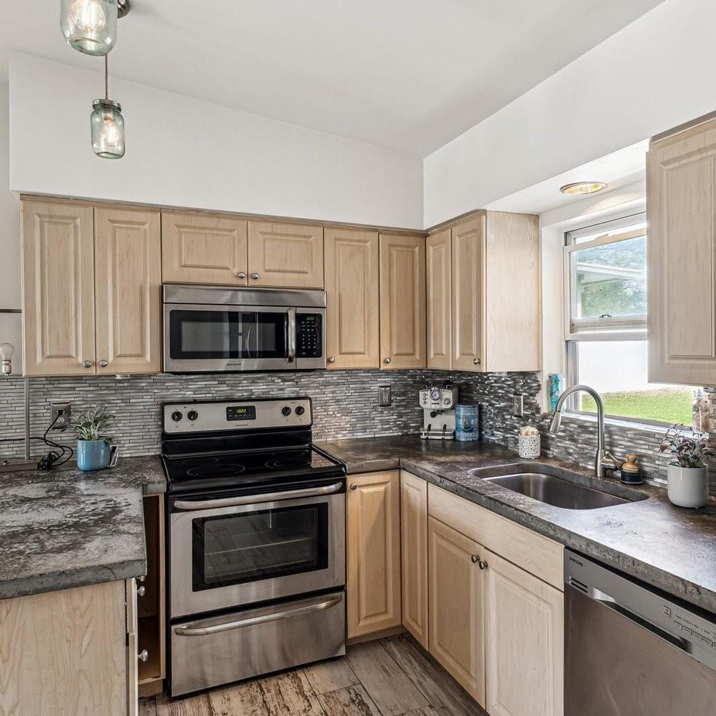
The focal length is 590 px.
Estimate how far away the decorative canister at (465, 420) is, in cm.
330.3
